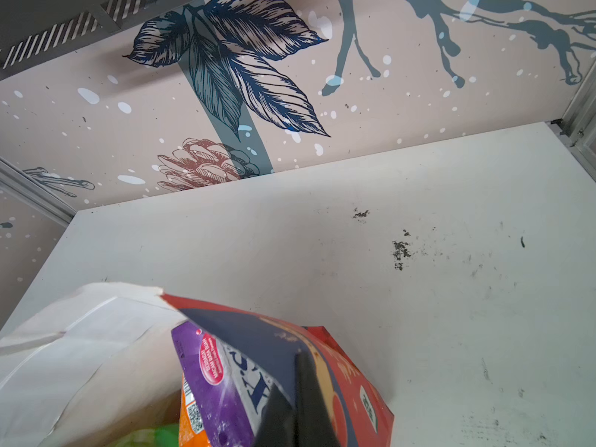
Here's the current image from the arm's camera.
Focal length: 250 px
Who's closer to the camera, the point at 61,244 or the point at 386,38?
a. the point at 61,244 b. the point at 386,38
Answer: b. the point at 386,38
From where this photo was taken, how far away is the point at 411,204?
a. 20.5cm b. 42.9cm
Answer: b. 42.9cm
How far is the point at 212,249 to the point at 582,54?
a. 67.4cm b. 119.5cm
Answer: a. 67.4cm
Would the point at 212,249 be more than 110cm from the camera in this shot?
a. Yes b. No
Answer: b. No
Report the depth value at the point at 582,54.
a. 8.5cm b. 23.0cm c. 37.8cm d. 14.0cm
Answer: c. 37.8cm
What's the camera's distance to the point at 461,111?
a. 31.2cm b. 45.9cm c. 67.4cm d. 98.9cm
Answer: b. 45.9cm
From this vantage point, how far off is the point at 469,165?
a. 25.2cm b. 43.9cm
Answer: b. 43.9cm
